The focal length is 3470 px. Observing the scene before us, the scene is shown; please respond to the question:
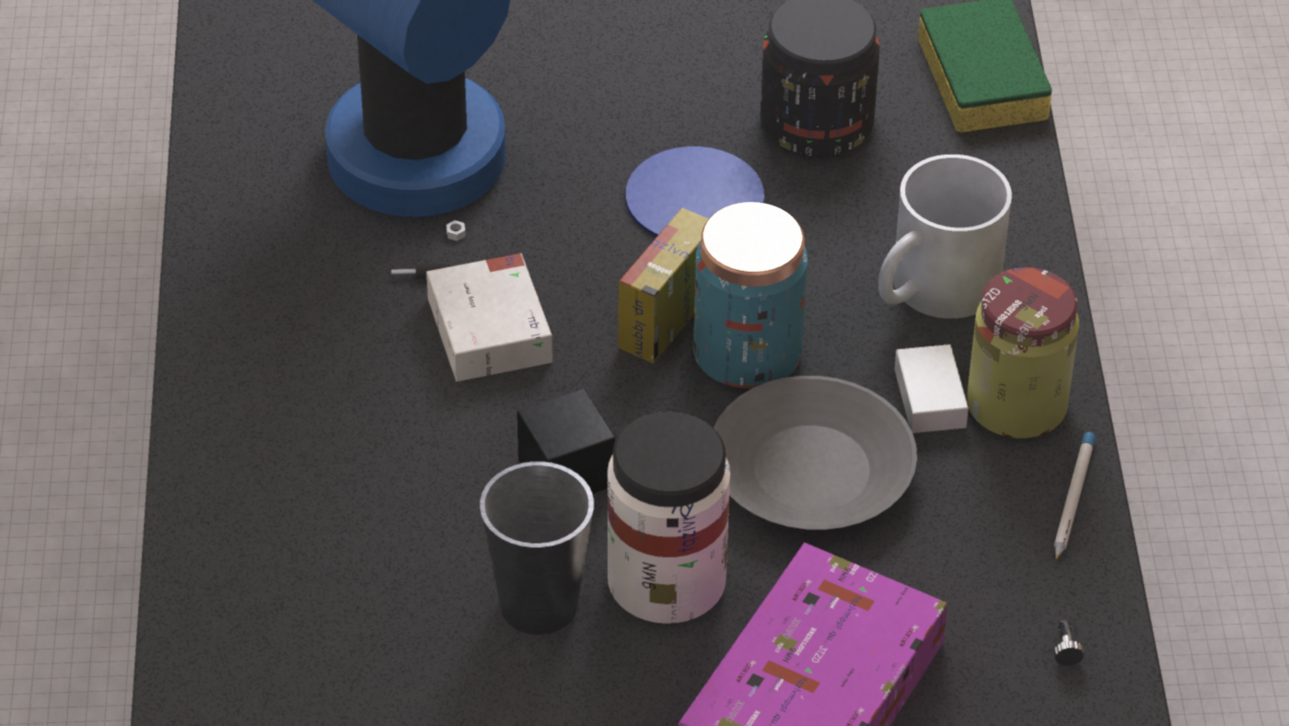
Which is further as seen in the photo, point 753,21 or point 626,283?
point 753,21

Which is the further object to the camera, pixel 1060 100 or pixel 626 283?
pixel 1060 100

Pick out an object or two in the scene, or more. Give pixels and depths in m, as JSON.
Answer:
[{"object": "nut", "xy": [456, 227], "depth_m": 2.523}, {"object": "box", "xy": [660, 288], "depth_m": 2.390}]

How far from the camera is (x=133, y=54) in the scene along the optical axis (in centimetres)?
359.1

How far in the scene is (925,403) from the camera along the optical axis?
2.381 meters

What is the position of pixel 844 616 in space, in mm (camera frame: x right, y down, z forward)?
(128, 163, 2223)

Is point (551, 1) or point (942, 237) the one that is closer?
point (942, 237)

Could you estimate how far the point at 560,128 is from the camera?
102.44 inches

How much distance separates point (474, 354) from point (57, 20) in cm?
136.5

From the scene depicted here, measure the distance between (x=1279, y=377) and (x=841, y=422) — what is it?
3.325 feet

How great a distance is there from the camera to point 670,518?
2.189 m

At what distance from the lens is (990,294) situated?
233.4cm

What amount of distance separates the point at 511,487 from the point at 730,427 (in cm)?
19.9

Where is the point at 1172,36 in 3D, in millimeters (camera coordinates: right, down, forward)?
(552, -341, 3625)

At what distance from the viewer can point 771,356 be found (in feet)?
7.845

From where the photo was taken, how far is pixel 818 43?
252.6 cm

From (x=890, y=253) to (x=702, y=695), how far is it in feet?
1.285

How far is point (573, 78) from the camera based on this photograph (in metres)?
2.641
